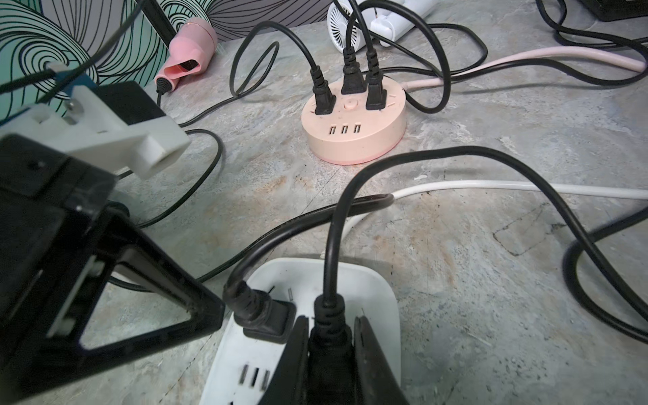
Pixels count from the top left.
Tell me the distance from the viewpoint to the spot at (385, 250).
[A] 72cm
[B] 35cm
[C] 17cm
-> C
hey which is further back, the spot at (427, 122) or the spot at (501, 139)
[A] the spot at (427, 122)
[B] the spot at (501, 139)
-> A
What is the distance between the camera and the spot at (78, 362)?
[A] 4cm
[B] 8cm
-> B
